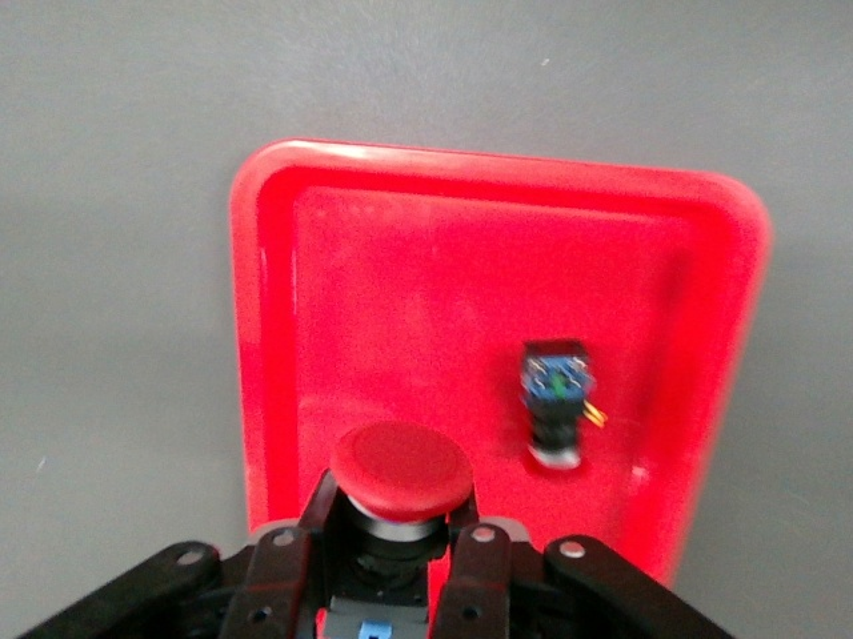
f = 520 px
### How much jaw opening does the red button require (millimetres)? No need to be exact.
Roughly 38 mm.

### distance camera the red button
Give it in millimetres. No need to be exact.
Roughly 138 mm from the viewpoint.

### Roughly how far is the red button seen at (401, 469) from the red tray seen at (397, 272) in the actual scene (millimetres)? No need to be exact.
Around 168 mm.

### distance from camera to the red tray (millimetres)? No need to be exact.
Roughly 291 mm.

